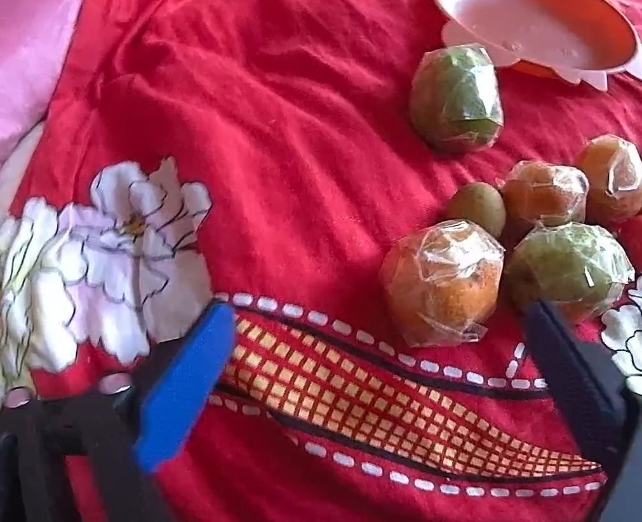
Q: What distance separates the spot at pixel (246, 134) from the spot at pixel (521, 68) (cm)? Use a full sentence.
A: A straight line from the spot at pixel (246, 134) to the spot at pixel (521, 68) would be 15.7 centimeters long.
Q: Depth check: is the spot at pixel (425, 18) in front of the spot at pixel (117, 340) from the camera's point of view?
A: No
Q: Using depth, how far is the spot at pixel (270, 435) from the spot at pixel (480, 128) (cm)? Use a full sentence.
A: Going straight from the spot at pixel (270, 435) to the spot at pixel (480, 128) covers 14.9 centimeters.
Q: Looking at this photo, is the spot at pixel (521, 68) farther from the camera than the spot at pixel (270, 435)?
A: Yes
